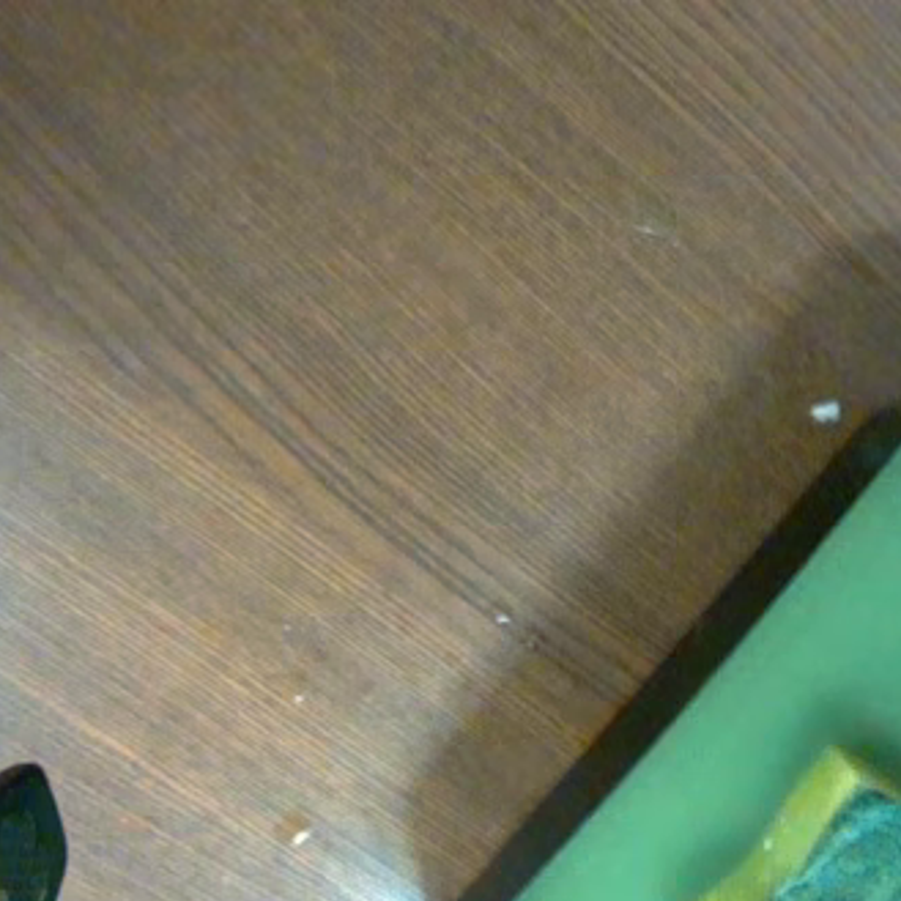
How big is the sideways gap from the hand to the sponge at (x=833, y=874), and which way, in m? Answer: Approximately 0.110 m right.
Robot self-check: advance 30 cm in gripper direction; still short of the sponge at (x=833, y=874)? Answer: no
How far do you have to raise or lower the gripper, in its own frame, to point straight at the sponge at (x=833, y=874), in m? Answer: The gripper should go 0.170 m down.
